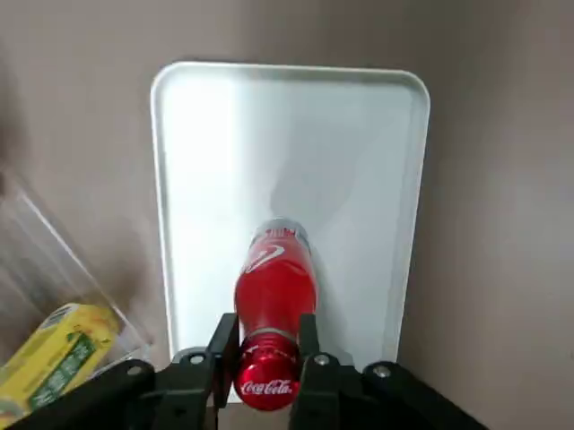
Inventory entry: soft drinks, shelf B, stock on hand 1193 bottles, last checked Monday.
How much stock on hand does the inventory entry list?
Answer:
1193 bottles
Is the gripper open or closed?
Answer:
Closed on a bottle
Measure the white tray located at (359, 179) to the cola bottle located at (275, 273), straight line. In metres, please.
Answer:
0.201
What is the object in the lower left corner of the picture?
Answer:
It is a yellow package with a green label, in a clear container.
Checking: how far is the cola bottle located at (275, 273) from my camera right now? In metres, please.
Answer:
0.206
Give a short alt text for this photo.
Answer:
Coca-Cola bottle between gripper fingers over white tray
